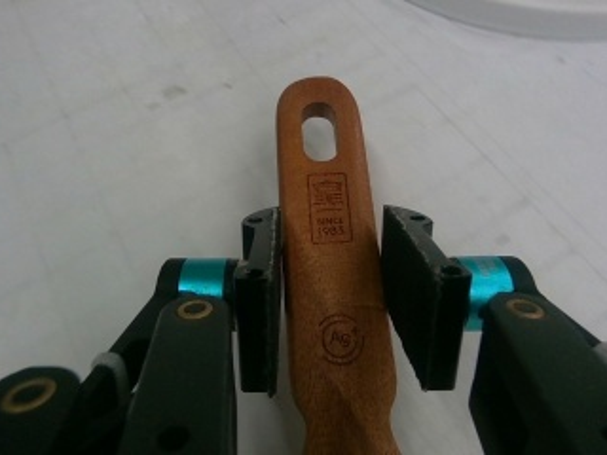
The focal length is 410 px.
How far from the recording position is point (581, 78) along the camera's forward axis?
157 mm

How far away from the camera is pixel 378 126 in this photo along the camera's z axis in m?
0.149

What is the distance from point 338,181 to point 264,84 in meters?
0.080

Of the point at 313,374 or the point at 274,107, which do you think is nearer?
the point at 313,374

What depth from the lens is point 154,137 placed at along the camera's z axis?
14.8 cm

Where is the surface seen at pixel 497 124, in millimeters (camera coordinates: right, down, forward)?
(69, -37, 149)

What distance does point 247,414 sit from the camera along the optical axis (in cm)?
10.9

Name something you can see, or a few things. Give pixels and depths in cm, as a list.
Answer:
- spatula handle (329, 285): 8.7 cm

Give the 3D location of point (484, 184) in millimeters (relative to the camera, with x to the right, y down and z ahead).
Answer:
(60, -14, 138)

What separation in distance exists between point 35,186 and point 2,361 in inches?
2.30

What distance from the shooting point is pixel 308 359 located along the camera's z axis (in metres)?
0.083

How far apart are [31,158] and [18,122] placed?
0.019m

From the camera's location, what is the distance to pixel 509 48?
0.540ft

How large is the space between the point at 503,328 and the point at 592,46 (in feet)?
0.519

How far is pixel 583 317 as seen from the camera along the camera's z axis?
0.119m

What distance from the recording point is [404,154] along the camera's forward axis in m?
0.143

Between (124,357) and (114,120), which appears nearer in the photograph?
(124,357)

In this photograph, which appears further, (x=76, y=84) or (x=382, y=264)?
(x=76, y=84)
